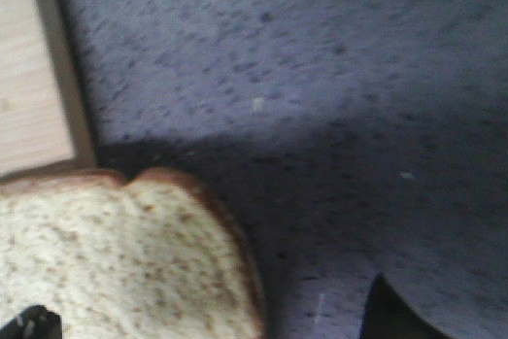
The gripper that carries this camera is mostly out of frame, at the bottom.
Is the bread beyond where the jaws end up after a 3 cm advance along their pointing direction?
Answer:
yes
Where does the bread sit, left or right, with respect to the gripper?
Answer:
left
